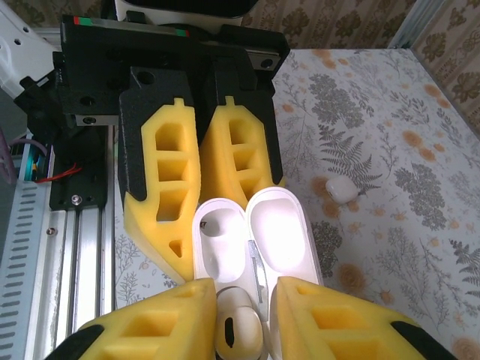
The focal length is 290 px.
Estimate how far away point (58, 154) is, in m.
0.408
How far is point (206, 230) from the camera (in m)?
0.106
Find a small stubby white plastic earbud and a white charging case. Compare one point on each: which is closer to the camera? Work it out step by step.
Small stubby white plastic earbud: pixel (342, 189), depth ≈ 46.1 cm
White charging case: pixel (244, 249), depth ≈ 10.4 cm
Comparison: 10.4 < 46.1
Answer: white charging case
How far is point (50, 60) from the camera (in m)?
0.318
